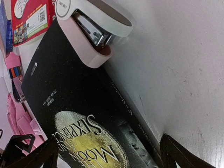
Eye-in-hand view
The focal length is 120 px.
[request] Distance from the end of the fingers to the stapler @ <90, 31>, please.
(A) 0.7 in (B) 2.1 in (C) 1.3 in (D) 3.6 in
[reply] D
